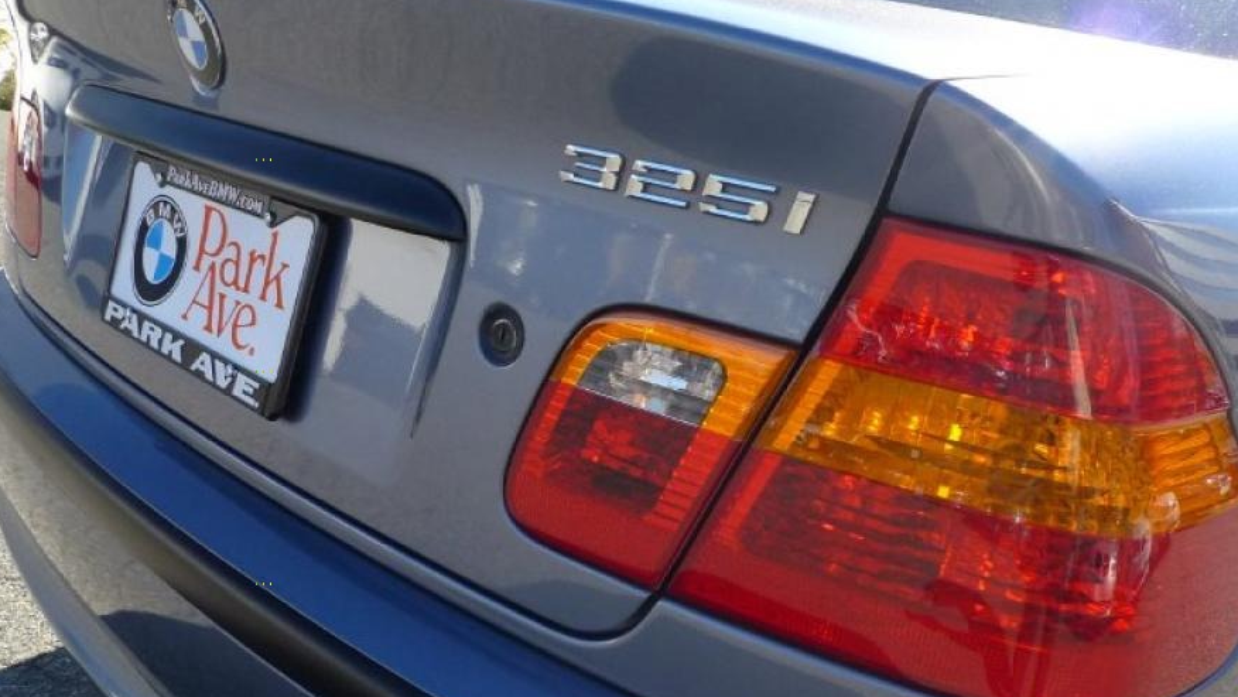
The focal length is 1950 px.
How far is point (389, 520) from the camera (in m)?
1.486
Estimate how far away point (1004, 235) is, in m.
1.235
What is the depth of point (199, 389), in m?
1.642
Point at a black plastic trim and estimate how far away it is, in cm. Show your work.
Location: (281, 166)
Opposite edges: (71, 99), (464, 221)
Size in the image = √((464 - 71)² + (221 - 99)²) = 412 px
True size ≈ 32.2 cm
Depth = focal length · true size / size in the image = 1950 · 32.2 / 412 = 152.4 cm
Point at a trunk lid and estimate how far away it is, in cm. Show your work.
Location: (492, 159)
Opposite edges: (50, 187), (868, 217)
Size in the image = √((868 - 50)² + (217 - 187)²) = 819 px
True size ≈ 60.0 cm
Depth = focal length · true size / size in the image = 1950 · 60.0 / 819 = 142.9 cm
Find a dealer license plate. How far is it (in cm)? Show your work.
Location: (214, 280)
Opposite edges: (142, 156), (280, 405)
Size in the image = √((280 - 142)² + (405 - 156)²) = 285 px
True size ≈ 23.7 cm
Depth = focal length · true size / size in the image = 1950 · 23.7 / 285 = 162.2 cm
